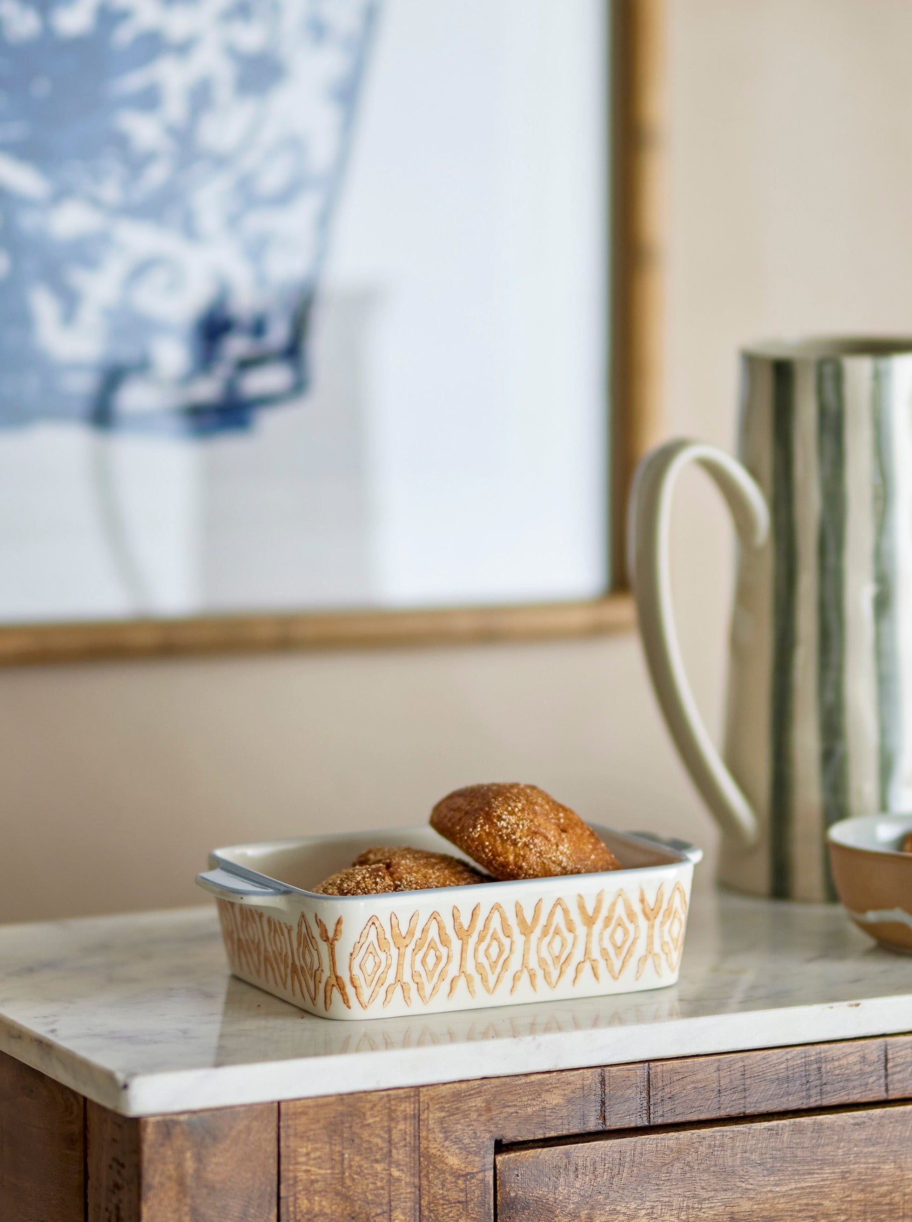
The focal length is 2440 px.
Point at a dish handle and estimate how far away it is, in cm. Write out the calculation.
Pixel: (238, 889)
Edges: (197, 877), (284, 898)
Size in the image = √((284 − 197)² + (898 − 877)²) = 89 px
True size ≈ 4.5 cm
Distance from the camera = focal length × true size ÷ size in the image = 2440 × 4.5 ÷ 89 = 123.4 cm
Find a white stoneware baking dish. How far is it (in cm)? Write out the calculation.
Pixel: (450, 928)
Edges: (223, 928), (685, 928)
Size in the image = 685 − 223 = 462 px
True size ≈ 23.5 cm
Distance from the camera = focal length × true size ÷ size in the image = 2440 × 23.5 ÷ 462 = 124.1 cm
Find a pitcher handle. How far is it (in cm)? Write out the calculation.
Pixel: (661, 609)
Edges: (676, 444), (724, 829)
Size in the image = √((724 − 676)² + (829 − 444)²) = 388 px
True size ≈ 23.2 cm
Distance from the camera = focal length × true size ÷ size in the image = 2440 × 23.2 ÷ 388 = 145.9 cm
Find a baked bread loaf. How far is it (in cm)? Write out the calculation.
Pixel: (519, 832)
Edges: (433, 810), (619, 862)
Size in the image = √((619 − 433)² + (862 − 810)²) = 193 px
True size ≈ 10.1 cm
Distance from the camera = focal length × true size ÷ size in the image = 2440 × 10.1 ÷ 193 = 127.7 cm
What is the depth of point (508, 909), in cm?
123.1
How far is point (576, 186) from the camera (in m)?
1.811
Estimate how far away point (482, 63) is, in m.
1.765
